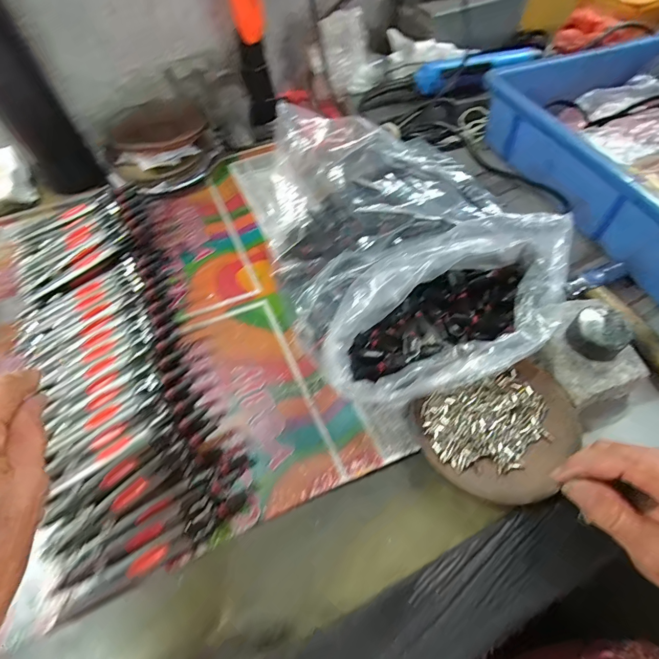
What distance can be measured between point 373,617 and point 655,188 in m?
0.535

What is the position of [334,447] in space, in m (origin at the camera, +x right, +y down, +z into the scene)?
(0.004, 0.087, 0.296)

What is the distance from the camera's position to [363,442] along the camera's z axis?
29.5 cm

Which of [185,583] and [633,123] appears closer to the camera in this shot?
[185,583]

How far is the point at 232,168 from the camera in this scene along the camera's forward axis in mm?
490

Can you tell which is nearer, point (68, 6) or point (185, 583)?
point (185, 583)

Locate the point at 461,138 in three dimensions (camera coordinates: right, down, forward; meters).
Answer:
(0.165, -0.238, 0.500)

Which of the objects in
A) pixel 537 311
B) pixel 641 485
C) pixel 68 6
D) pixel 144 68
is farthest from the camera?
pixel 144 68

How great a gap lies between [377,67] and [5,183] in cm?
46.8

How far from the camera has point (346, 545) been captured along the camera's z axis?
25.9 centimetres

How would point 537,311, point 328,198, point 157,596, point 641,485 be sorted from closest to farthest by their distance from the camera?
1. point 641,485
2. point 157,596
3. point 537,311
4. point 328,198

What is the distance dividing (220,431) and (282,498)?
70mm

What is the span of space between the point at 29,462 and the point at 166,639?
0.450 ft

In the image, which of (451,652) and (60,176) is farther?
(60,176)

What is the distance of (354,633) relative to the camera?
0.230 metres

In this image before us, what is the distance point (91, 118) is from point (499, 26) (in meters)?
0.488

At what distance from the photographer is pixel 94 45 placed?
0.439m

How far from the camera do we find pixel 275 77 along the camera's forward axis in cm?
53.9

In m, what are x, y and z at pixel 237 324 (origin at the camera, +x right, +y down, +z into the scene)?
(-0.084, -0.005, 0.363)

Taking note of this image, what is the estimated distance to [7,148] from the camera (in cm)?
46.6

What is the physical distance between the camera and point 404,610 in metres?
0.235

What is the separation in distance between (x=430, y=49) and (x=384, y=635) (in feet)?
1.854

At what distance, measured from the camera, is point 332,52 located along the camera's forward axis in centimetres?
48.4
